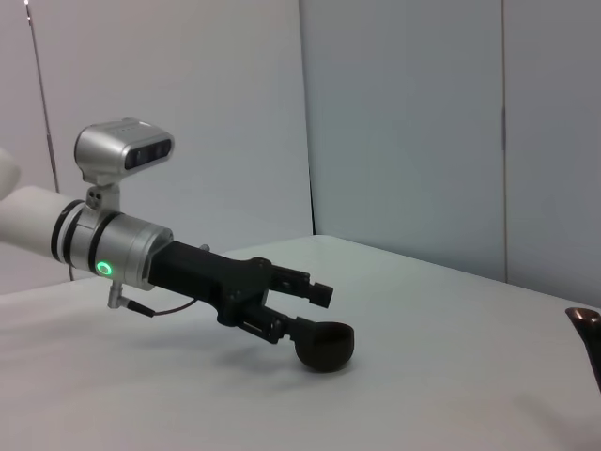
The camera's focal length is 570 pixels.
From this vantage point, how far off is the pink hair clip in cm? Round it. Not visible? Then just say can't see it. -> can't see it
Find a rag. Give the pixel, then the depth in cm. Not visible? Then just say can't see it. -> can't see it
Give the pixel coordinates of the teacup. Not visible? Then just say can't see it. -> (325, 347)
